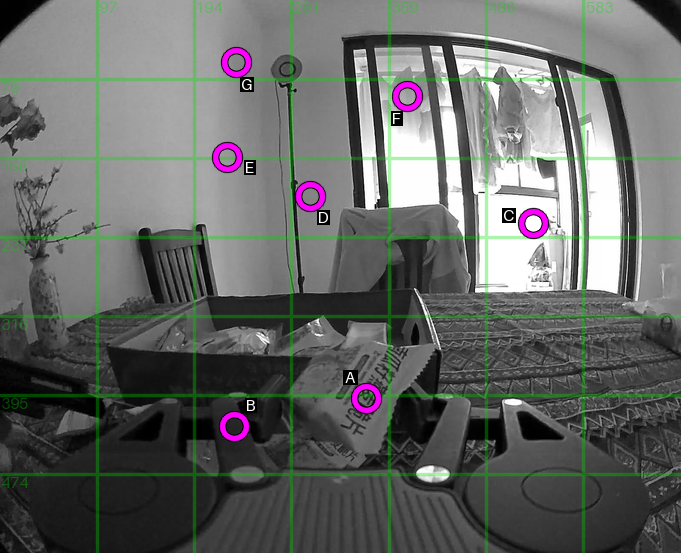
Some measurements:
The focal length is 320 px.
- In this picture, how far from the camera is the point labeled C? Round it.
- 3.2 m
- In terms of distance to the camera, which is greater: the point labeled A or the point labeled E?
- The point labeled E
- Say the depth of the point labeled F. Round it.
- 2.0 m
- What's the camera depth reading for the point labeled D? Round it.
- 1.9 m
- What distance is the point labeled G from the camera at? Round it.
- 1.4 m
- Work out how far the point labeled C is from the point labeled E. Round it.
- 3.4 m
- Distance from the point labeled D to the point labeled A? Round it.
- 2.0 m
